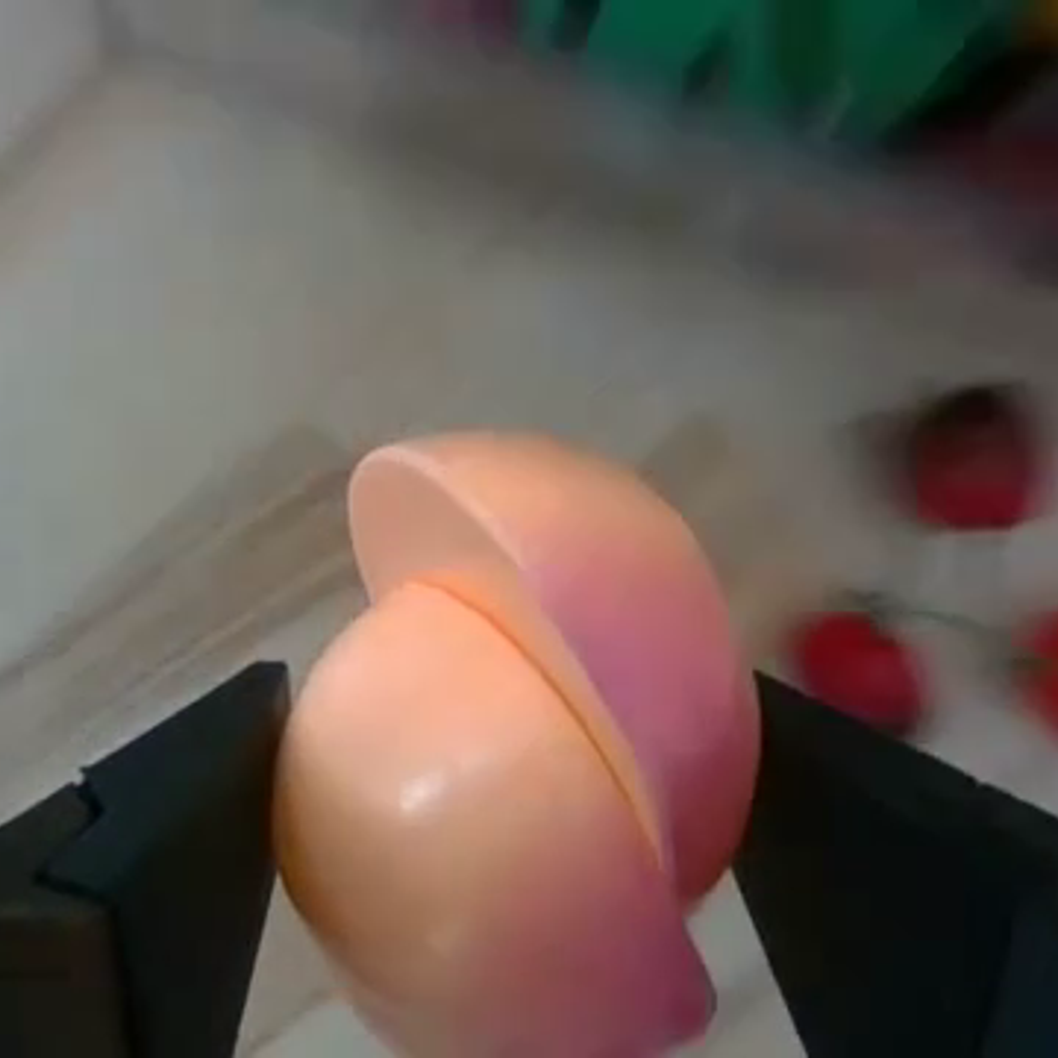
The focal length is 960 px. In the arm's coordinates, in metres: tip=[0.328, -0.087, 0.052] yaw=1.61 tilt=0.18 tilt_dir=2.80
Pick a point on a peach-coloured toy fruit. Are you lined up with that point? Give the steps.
Peach-coloured toy fruit: pixel (512, 783)
Where the gripper would land: (495, 704)
Error right in the image ≈ -0.003 m
Error up in the image ≈ 0.003 m
Image right, in the arm's axes = (cos(yaw), sin(yaw)) = (cos(1.61), sin(1.61)) = (-0.039, 0.999)
Image up, in the arm's axes = (-sin(yaw), cos(yaw)) = (-0.999, -0.039)
Move = error right × image right + error up × image up = -0.003 × (-0.039, 0.999) + 0.003 × (-0.999, -0.039) = (-0.003, -0.003) m
Target = tip + move = (0.328, -0.087) + (-0.003, -0.003) = (0.325, -0.090) m
Length of the move = √((-0.003)² + (-0.003)²) = 0.004 m
Lined up (within 0.02 m)? 0.004 < 0.02, so yes
